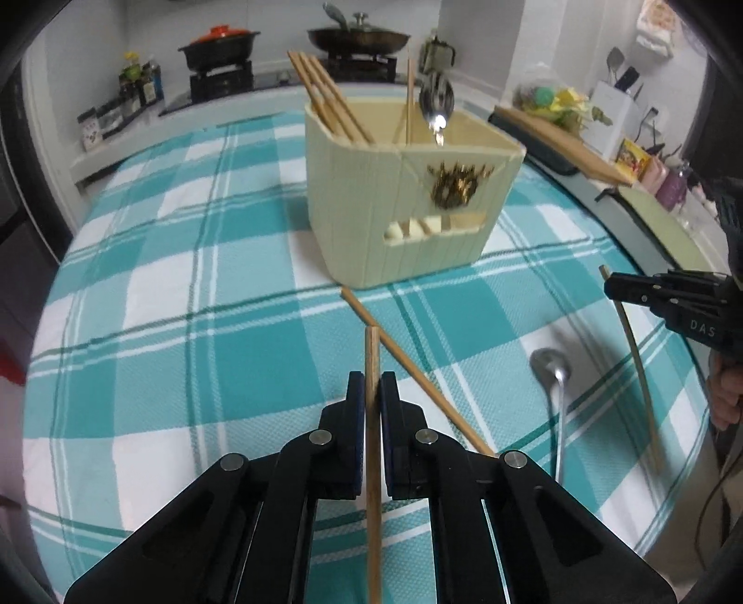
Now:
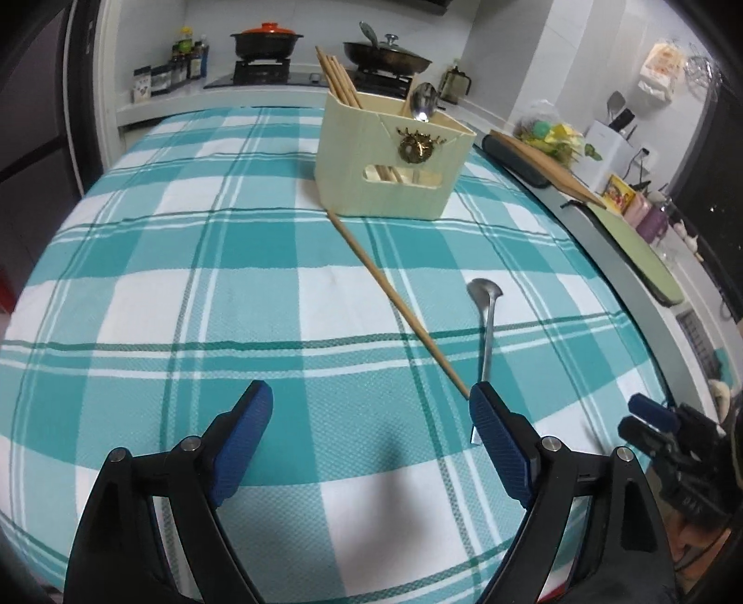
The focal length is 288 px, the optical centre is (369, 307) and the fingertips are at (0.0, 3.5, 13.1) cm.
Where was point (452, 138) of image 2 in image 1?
[500, 164]
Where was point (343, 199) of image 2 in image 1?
[361, 269]
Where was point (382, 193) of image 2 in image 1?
[411, 252]
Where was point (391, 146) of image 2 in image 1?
[421, 192]
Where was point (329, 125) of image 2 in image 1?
[324, 170]
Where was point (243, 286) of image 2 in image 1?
[263, 445]
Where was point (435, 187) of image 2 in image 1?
[478, 228]
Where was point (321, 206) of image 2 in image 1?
[330, 279]
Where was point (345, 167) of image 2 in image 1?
[358, 229]
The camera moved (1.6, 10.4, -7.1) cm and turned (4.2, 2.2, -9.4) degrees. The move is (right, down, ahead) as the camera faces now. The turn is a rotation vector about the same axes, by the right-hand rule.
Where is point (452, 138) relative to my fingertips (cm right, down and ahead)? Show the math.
Match in image 1: (500, 164)
Lens distortion: too large to triangulate
Estimated depth ≈ 25.7 cm
Right of the camera ≈ 8.9 cm
Down from the camera ≈ -18.0 cm
Offset = (right, down, depth) − fingertips = (8.9, -18.0, 25.7) − (0.0, 3.5, 13.1) = (8.9, -21.5, 12.6) cm
If I closed now, would that point be between the fingertips? no
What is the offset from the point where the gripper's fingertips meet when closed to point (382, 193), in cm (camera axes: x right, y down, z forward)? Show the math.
Match in image 1: (411, 252)
Lens distortion: too large to triangulate
Estimated depth ≈ 29.7 cm
Right of the camera ≈ 1.5 cm
Down from the camera ≈ -12.6 cm
Offset = (right, down, depth) − fingertips = (1.5, -12.6, 29.7) − (0.0, 3.5, 13.1) = (1.5, -16.1, 16.6) cm
If I closed now, would that point be between the fingertips? no
